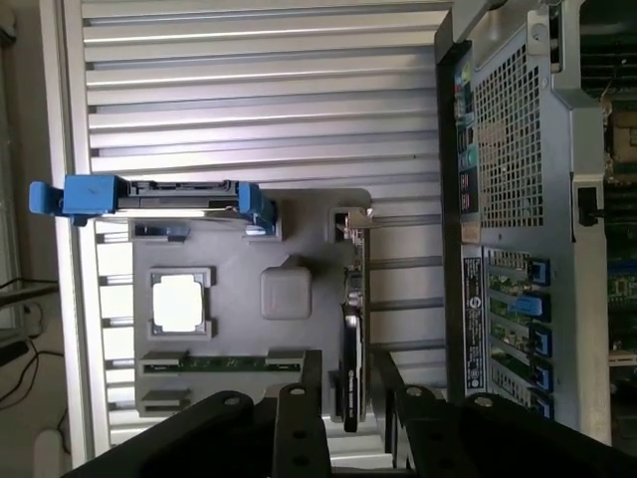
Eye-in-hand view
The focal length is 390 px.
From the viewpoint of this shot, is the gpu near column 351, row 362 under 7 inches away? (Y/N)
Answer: N
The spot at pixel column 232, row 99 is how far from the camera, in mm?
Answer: 364 millimetres or so.
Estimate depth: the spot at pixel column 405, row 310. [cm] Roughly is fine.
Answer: That's 37 centimetres.
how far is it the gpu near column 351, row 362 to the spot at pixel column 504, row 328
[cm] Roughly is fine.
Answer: Best guess: 13 centimetres.
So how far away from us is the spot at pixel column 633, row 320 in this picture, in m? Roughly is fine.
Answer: I'd say 0.35 metres.
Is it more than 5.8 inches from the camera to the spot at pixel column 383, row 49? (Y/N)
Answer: Y
